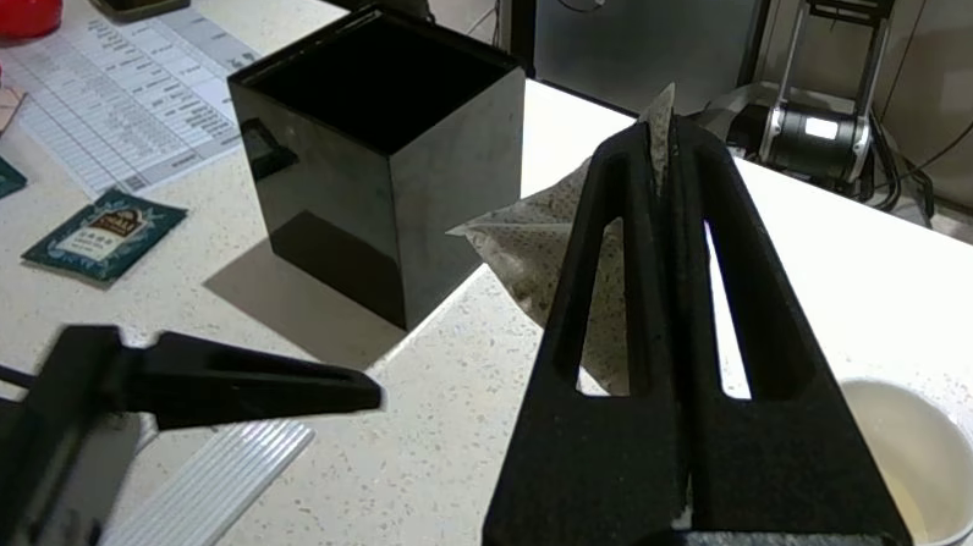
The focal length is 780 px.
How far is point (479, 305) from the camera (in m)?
0.558
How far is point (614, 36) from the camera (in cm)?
171.5
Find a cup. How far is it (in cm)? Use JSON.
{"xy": [917, 465], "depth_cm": 39.7}
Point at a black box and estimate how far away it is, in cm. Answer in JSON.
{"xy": [379, 155], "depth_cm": 43.2}
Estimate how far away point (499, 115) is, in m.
0.508
